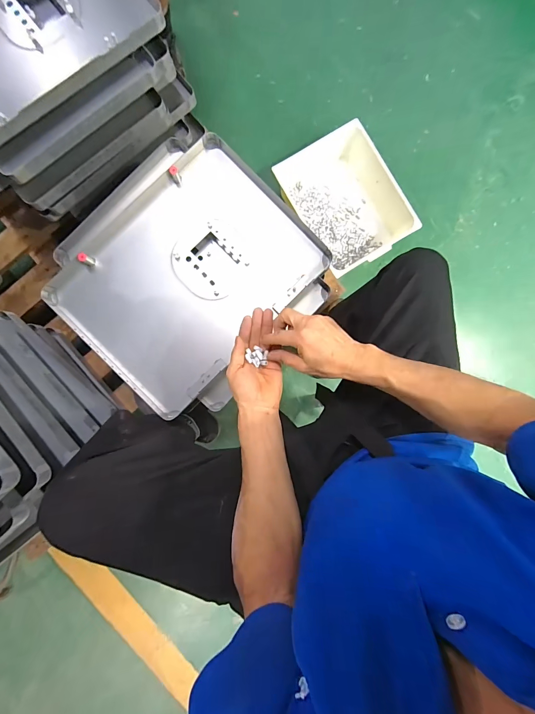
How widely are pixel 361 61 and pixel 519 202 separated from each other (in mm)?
677

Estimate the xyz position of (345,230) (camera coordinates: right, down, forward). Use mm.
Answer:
(243, -395, 960)

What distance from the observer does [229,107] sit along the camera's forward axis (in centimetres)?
91.5

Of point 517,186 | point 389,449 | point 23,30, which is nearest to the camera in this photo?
point 389,449

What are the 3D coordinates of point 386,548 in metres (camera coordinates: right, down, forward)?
(0.110, 0.176, 0.284)

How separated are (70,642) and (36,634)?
0.351 ft

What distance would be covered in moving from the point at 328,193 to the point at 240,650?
1.06 m

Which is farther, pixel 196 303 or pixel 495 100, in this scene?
pixel 495 100

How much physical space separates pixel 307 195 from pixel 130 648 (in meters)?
1.51

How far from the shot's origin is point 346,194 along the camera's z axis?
96.4cm

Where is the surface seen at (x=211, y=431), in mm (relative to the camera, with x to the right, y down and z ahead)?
(-133, 176, 730)

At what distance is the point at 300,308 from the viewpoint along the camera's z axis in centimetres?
88.7

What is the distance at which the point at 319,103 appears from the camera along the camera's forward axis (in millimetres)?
971

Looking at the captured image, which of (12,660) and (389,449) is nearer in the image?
(389,449)

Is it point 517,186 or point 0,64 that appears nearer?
point 0,64

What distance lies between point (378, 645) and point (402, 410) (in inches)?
11.56

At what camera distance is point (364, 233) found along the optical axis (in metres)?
0.96

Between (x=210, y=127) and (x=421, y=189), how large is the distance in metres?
0.67

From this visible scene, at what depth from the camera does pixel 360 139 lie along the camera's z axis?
2.834 feet

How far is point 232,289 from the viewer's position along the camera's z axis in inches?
24.39

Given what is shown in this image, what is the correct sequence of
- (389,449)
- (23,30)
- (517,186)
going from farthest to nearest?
1. (517,186)
2. (23,30)
3. (389,449)

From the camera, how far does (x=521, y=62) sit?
98.4 centimetres

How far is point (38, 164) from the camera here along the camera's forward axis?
0.58 metres
